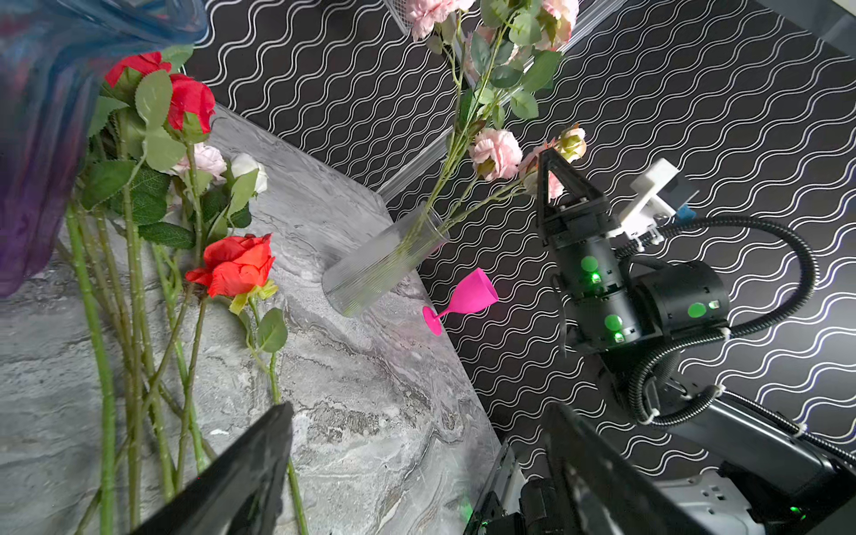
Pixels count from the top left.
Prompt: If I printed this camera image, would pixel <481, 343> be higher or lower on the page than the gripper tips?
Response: In the camera image, pixel <481, 343> appears higher than the gripper tips.

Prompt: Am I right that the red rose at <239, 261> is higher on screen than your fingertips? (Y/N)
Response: Y.

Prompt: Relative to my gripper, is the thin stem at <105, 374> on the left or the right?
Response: The thin stem at <105, 374>? left.

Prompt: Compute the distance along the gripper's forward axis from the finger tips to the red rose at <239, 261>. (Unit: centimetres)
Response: 18.5 centimetres ahead.

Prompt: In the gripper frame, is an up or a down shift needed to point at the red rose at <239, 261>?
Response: In the gripper's frame, the vertical direction toward the red rose at <239, 261> is down.

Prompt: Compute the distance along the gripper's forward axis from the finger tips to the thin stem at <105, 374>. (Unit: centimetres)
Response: Around 8.0 centimetres forward.

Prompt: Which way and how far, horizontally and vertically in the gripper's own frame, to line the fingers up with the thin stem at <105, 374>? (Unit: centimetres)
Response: Move the gripper 20.2 centimetres left and 6.6 centimetres down.

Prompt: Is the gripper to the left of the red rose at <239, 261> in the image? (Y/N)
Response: N

